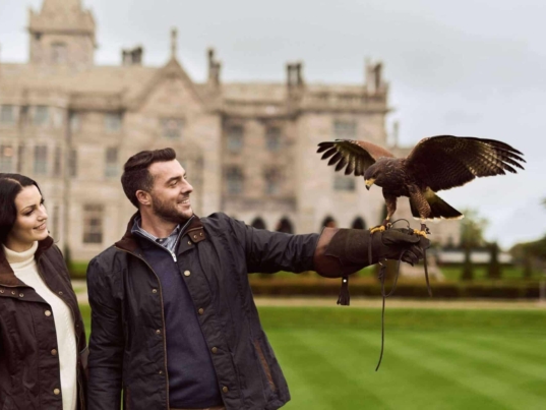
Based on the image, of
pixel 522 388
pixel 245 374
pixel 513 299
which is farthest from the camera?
pixel 513 299

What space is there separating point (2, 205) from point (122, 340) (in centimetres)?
84

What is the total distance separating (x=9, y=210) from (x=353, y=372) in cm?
597

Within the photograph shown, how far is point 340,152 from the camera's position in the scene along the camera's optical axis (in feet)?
12.1

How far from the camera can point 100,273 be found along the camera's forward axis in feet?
10.4

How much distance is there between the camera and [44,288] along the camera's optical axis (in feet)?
10.9

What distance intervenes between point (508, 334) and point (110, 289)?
36.0 ft

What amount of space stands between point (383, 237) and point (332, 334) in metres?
9.27

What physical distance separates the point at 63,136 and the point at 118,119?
3000 millimetres

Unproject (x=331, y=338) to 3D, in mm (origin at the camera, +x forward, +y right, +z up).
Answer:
(11409, 970, -2192)

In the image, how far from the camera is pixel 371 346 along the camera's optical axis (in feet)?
34.7

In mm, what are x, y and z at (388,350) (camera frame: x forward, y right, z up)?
(10210, 1705, -2139)

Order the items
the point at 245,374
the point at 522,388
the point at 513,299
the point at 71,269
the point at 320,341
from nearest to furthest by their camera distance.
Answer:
the point at 245,374 < the point at 522,388 < the point at 320,341 < the point at 513,299 < the point at 71,269

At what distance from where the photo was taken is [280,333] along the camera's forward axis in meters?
12.1

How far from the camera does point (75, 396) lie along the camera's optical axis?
130 inches

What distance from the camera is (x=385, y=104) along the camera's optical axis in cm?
3701

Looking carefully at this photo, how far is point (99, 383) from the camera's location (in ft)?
10.4

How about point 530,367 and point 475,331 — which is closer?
point 530,367

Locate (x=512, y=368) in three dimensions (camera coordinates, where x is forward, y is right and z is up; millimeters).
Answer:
(8850, 3050, -2081)

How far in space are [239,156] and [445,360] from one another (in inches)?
1175

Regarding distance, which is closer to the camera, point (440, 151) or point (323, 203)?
point (440, 151)

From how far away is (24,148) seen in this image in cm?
3495

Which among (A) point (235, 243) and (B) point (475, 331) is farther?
(B) point (475, 331)
